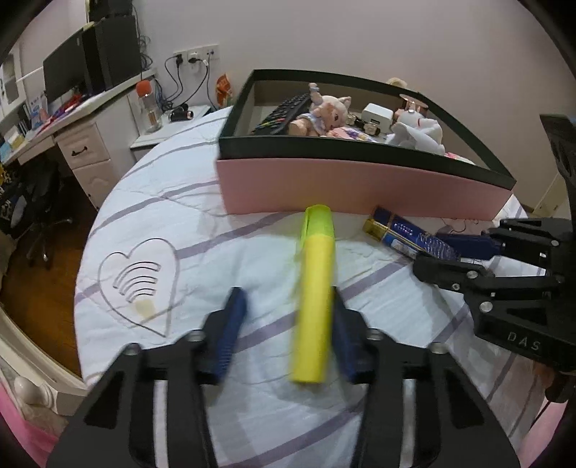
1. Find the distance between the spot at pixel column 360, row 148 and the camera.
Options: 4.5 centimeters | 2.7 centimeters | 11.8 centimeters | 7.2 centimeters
11.8 centimeters
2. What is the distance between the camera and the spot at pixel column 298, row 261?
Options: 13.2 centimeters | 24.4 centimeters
13.2 centimeters
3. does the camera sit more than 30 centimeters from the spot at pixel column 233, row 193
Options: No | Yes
No
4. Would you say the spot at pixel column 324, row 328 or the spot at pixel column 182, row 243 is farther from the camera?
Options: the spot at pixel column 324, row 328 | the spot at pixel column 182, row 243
the spot at pixel column 182, row 243
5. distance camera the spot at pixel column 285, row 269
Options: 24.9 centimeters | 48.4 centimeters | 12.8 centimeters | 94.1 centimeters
12.8 centimeters
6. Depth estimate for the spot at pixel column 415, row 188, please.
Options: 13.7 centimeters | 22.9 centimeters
13.7 centimeters
